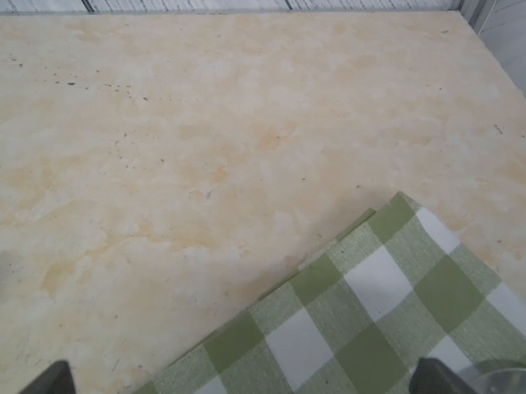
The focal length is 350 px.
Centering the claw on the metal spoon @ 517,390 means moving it 108mm right and 48mm down.
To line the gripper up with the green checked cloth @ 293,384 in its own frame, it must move 53mm down.
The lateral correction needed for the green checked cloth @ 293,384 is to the right.
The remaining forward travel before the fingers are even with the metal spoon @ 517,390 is 26mm.
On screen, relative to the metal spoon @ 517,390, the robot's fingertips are higher.
